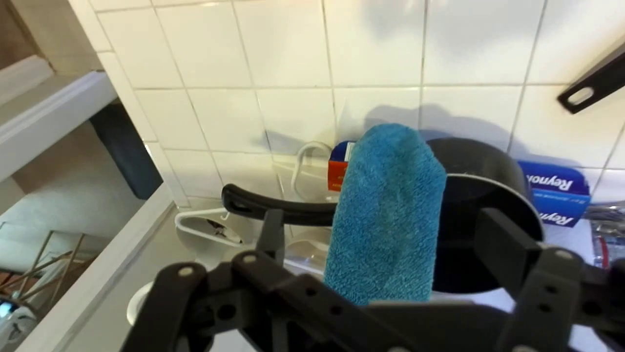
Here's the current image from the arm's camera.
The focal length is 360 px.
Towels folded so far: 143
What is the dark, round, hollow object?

A cooking pot

camera distance: the point at x=310, y=59 less than the point at x=245, y=230?

Yes

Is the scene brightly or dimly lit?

Brightly lit

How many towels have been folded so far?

So far, 143 towels have been folded.

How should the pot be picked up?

Grip it firmly by its handle

What distance is the point at x=20, y=270 from the camera at? (Unit: cm)

368.3 cm

Quick one: depth of the towel at pixel x=390, y=206? (Unit: cm)

30.0 cm

